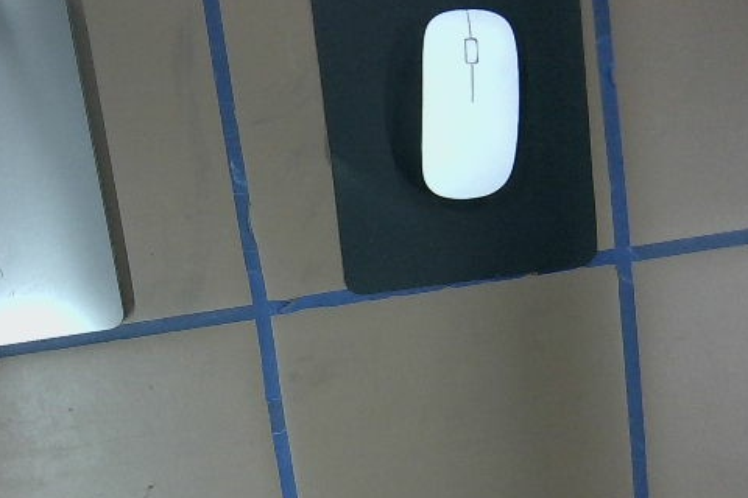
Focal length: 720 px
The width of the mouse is 0.06m.
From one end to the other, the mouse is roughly 0.11m.
